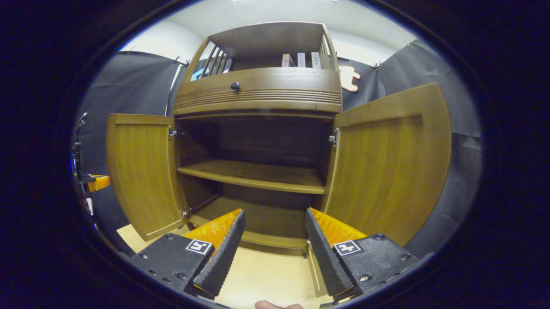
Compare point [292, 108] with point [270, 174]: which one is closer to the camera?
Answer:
Point [292, 108] is the nearer one.
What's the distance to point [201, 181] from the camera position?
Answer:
59.1 centimetres.
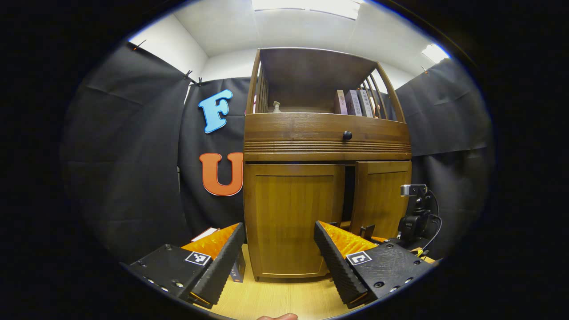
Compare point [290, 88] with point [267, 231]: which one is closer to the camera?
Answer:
Point [267, 231] is the nearer one.
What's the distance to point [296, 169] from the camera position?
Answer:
33.2 centimetres.
